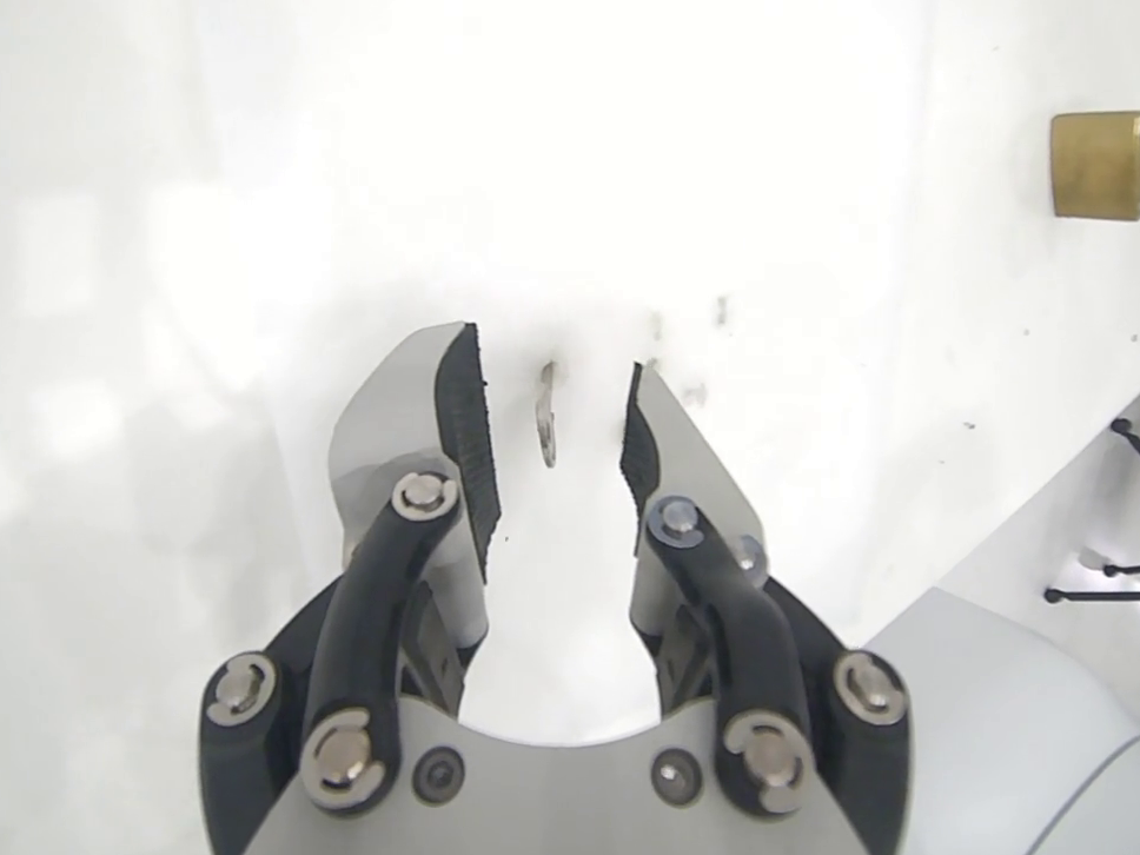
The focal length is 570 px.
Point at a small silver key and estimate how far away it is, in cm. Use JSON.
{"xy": [548, 433], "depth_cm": 15.6}
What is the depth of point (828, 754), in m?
0.064
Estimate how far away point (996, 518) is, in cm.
30.1
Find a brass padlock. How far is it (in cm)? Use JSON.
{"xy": [1093, 163], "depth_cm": 21.8}
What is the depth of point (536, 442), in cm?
16.1
